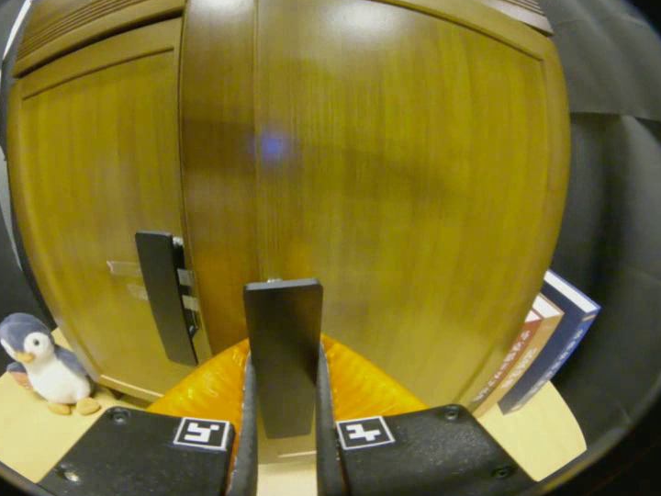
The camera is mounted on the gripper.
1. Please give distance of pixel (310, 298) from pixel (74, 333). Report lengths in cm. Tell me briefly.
Approximately 38.5 cm.
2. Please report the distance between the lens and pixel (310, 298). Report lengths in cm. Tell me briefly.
I'd estimate 12.2 cm.
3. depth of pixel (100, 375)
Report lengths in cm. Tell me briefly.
Looks like 32.2 cm.
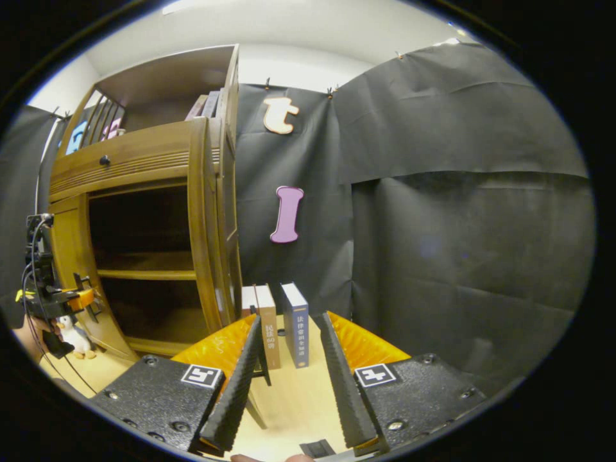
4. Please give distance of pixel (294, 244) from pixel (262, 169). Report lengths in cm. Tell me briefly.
Approximately 52.2 cm.
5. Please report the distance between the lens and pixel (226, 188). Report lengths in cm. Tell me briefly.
I'd estimate 48.1 cm.
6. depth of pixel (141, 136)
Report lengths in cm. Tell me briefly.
Looks like 30.9 cm.
